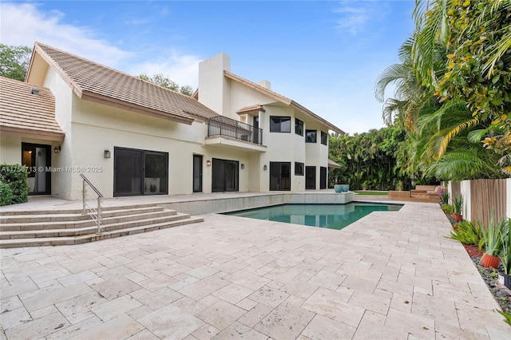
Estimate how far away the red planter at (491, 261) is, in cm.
441.4
